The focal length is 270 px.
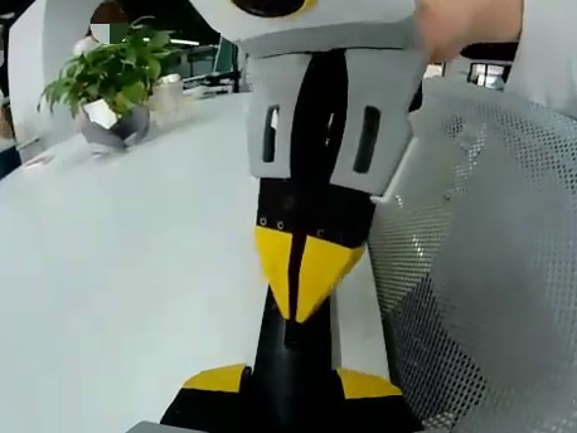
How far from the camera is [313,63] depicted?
106 millimetres

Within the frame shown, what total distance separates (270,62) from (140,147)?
50.9cm

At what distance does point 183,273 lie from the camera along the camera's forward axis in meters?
0.19

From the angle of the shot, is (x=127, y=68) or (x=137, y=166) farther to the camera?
(x=127, y=68)

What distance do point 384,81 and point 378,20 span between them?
2.7 cm

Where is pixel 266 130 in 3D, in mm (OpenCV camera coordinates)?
(-11, -41, 122)

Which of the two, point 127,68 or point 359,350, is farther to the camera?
point 127,68

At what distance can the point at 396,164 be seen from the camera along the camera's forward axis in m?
0.10

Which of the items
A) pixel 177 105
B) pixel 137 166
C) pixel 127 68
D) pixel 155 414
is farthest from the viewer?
pixel 177 105

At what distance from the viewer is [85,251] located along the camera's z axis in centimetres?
20.8

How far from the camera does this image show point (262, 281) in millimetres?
186

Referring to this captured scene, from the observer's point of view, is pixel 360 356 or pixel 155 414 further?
pixel 360 356

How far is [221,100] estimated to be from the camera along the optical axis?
116.1 cm

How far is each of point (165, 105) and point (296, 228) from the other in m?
0.62

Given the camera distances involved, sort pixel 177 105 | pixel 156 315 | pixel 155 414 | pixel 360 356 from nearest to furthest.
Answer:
pixel 155 414 < pixel 360 356 < pixel 156 315 < pixel 177 105

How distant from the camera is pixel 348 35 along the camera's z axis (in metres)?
0.08

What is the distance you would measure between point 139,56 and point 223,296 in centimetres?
62.0

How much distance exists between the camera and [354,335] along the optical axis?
0.14 meters

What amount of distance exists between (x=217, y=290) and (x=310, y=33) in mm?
163

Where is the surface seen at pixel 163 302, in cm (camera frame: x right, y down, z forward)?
(-8.8, 5.9, 16.4)

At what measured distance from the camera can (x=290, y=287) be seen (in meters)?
0.13

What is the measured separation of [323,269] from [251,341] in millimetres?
68

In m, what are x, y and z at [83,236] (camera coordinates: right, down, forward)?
(-0.226, 0.016, 0.229)
